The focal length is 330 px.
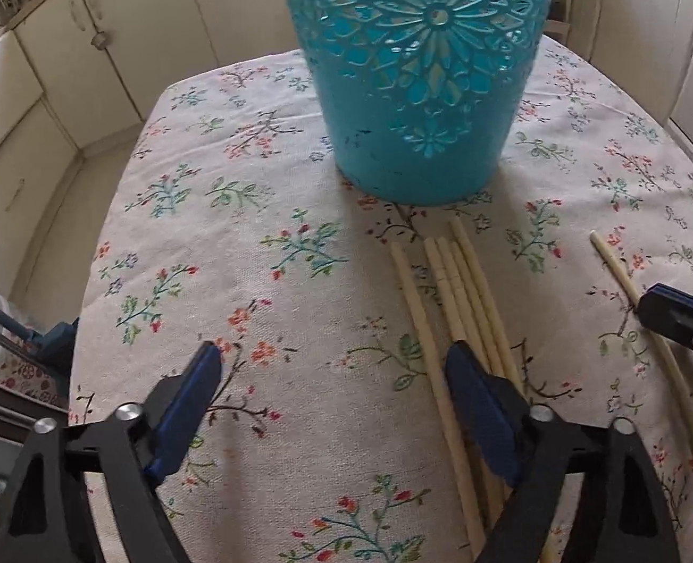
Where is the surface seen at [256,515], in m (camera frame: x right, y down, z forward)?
(-0.032, 0.088, 0.095)

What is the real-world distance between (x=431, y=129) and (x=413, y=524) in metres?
0.15

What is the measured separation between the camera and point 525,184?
162mm

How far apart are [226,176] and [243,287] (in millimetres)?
82

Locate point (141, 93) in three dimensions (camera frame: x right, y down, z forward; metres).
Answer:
(-0.734, -0.664, 0.859)

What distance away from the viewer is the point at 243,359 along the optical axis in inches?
5.01

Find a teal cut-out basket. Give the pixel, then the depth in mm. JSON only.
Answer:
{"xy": [418, 50], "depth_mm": 85}

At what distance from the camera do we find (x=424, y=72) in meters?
0.09

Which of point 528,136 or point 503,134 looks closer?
point 503,134

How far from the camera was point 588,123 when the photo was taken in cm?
18.7

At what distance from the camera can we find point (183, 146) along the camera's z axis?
0.21 meters

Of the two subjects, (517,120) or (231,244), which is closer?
(231,244)

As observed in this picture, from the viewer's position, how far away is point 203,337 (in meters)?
0.14

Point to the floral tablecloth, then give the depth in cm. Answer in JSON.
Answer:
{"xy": [253, 231], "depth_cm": 16.0}

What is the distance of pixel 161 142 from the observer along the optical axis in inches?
8.39

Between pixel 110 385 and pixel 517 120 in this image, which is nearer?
pixel 110 385

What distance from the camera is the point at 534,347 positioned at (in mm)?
118

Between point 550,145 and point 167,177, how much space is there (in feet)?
0.86

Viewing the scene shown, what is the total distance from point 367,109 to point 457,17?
5.5 cm
